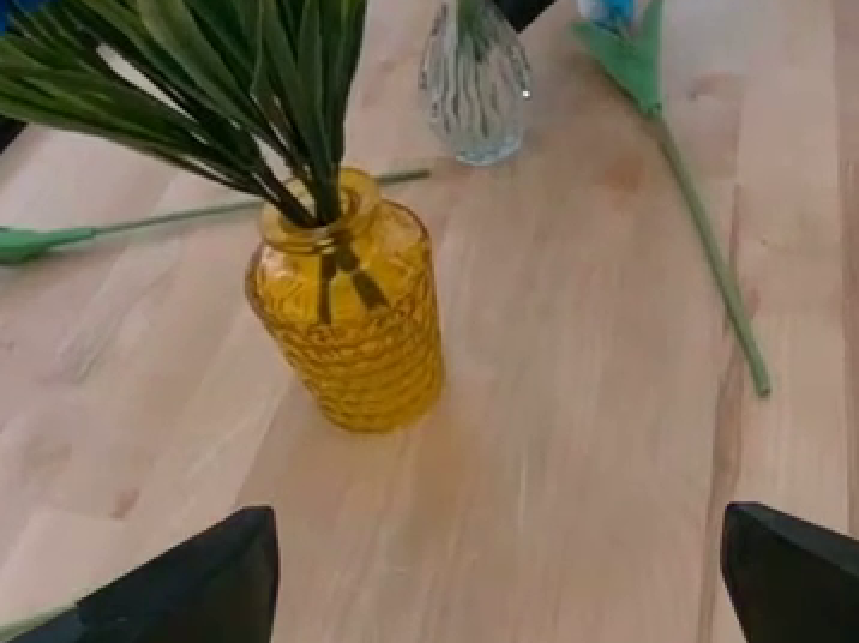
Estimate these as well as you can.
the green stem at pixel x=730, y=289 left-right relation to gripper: right
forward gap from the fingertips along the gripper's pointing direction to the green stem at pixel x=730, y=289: 25.2 cm
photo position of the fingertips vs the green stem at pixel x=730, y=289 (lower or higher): lower
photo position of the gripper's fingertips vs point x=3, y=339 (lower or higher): lower
